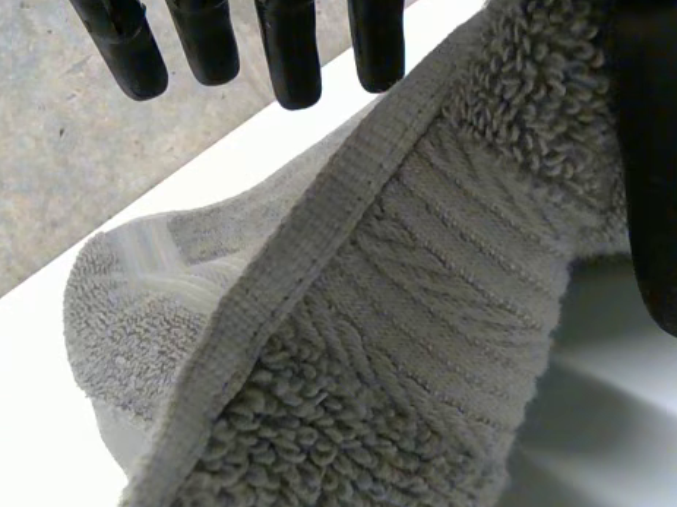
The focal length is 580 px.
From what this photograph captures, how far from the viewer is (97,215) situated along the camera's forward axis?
2.121 ft

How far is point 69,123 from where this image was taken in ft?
2.018

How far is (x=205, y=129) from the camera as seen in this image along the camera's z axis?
67.5cm

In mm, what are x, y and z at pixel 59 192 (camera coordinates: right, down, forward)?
(-292, -65, 626)

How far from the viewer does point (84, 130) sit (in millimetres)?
623

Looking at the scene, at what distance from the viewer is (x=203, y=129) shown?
2.213 ft

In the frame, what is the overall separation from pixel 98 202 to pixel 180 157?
0.100 metres

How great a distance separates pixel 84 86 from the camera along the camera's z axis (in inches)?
24.16

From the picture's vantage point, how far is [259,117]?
673 millimetres

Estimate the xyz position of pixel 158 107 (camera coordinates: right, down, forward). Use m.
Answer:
(-0.197, -0.162, 0.649)

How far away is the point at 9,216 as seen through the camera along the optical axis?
0.612m

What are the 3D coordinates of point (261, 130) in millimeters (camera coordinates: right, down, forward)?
(-82, -132, 625)

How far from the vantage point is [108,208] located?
2.132 ft
